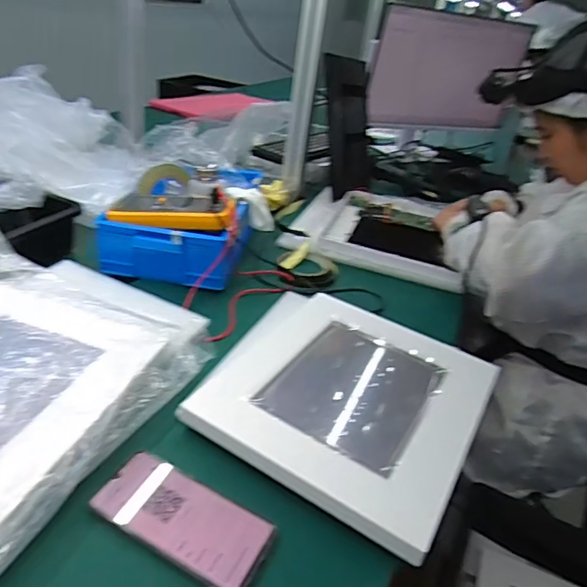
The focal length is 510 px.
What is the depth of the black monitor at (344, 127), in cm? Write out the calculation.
Opposite edges: (332, 53), (339, 199)
Real size ~ 32.7 cm
Apparent size = sqrt((339 - 332)**2 + (199 - 53)**2) = 146 px
Depth = focal length * real size / apparent size = 510 * 32.7 / 146 = 114.2 cm
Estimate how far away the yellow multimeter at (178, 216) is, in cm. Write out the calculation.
Opposite edges: (106, 211), (235, 211)
Real size ~ 18.8 cm
Apparent size = 235 - 106 = 129 px
Depth = focal length * real size / apparent size = 510 * 18.8 / 129 = 74.3 cm
